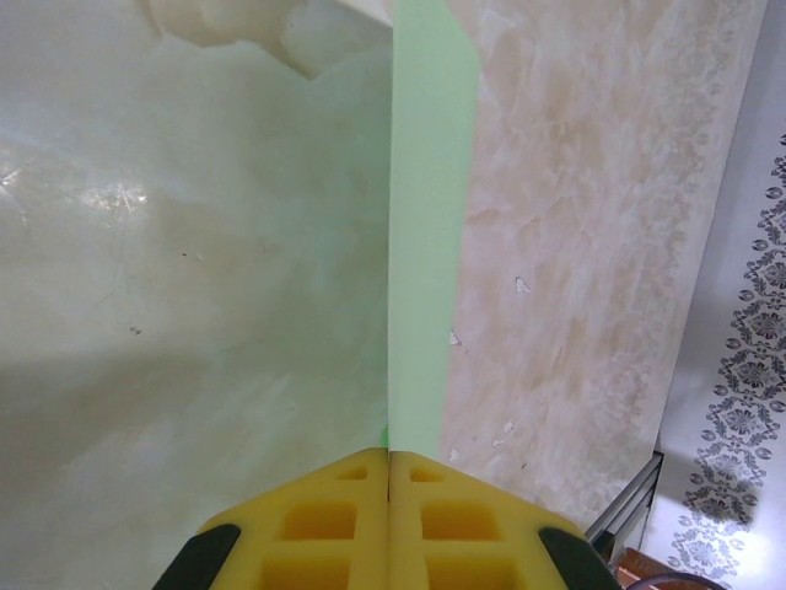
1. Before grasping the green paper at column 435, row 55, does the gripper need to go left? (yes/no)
No.
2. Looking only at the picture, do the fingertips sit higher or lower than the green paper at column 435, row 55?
Lower.
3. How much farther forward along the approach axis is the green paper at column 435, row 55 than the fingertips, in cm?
8.9
